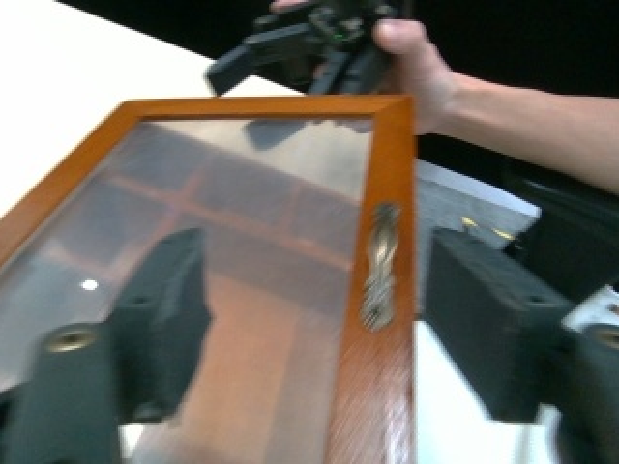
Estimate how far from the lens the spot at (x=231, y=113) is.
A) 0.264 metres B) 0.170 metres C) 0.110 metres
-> A
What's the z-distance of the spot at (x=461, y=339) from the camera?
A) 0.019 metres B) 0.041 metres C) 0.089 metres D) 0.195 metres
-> C
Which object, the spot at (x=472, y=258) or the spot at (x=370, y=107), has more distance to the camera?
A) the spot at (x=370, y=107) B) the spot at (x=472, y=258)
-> A
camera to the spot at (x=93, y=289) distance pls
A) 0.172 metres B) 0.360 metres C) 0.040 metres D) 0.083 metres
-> A
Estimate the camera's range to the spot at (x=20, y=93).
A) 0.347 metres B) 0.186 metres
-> A
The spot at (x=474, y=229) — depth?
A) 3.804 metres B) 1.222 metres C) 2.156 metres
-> C
